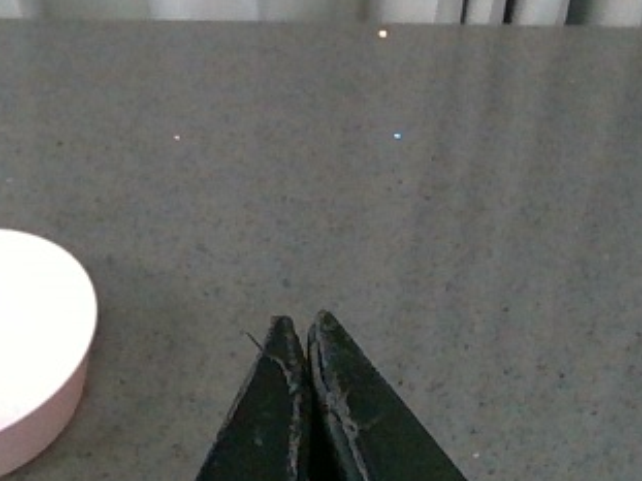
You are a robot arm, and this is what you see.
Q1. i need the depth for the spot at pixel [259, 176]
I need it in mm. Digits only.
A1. 501

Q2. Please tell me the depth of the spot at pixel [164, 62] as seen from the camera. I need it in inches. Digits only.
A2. 24.0

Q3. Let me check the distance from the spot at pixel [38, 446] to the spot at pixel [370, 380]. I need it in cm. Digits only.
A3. 28.3

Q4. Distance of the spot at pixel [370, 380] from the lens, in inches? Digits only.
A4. 3.5

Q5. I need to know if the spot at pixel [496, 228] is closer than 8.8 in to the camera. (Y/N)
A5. N

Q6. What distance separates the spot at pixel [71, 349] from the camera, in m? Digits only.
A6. 0.364

